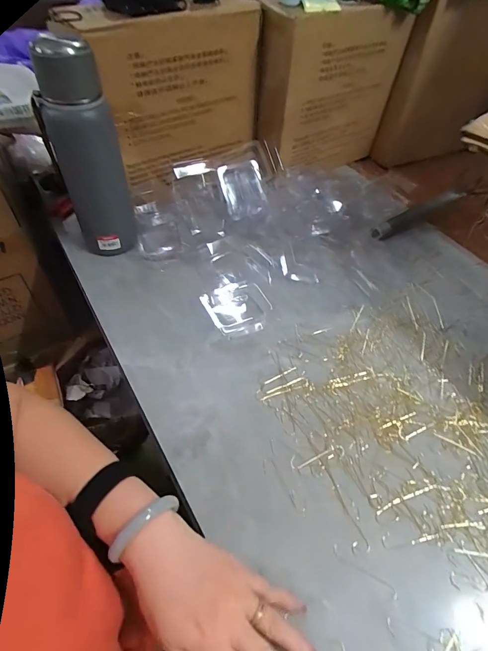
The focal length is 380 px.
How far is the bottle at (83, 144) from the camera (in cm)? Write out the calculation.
Edges: (48, 32), (116, 254)
Real size ≈ 30.9 cm
Size in pixels = √((116 - 48)² + (254 - 32)²) = 232 px
Distance = focal length · real size / size in pixels = 380 · 30.9 / 232 = 50.6 cm
